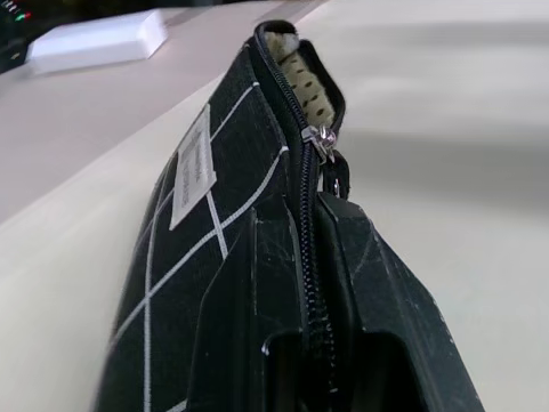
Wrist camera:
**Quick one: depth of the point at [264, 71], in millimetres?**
It's 157 mm away.

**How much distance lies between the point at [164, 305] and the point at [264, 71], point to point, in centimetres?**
Around 8.6 cm, point to point.

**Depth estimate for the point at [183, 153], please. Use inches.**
About 7.9 in from the camera.

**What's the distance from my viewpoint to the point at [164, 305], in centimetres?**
13.8 cm or so.

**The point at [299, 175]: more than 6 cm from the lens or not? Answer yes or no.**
yes

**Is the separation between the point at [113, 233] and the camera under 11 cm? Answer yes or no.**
no

